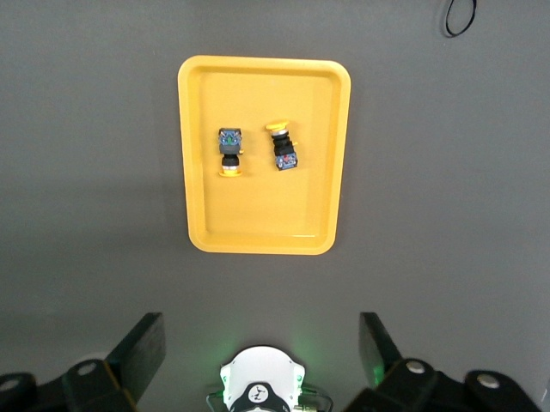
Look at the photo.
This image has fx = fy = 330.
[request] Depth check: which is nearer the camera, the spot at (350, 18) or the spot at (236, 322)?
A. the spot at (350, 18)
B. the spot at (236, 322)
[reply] A.
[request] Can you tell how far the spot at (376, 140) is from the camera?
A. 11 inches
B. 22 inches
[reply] B.
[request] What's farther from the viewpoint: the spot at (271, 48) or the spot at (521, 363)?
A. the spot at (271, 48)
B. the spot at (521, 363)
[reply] B.
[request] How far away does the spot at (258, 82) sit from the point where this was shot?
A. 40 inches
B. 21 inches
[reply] B.
